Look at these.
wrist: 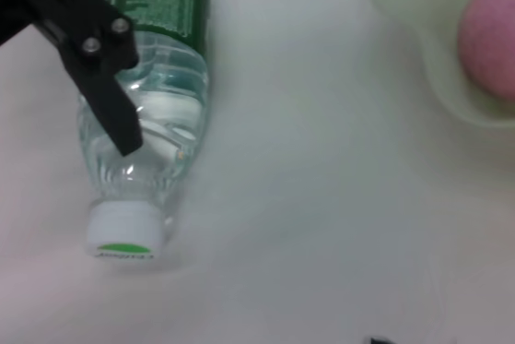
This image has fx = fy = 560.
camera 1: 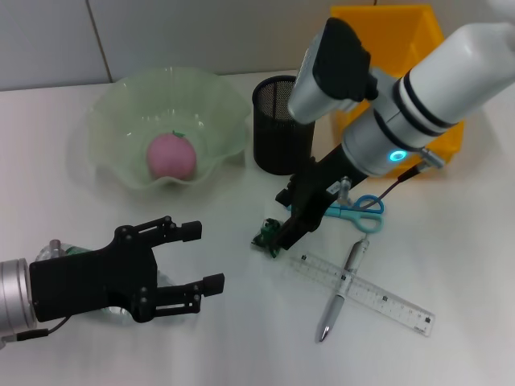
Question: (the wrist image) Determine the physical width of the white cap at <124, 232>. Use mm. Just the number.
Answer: 31

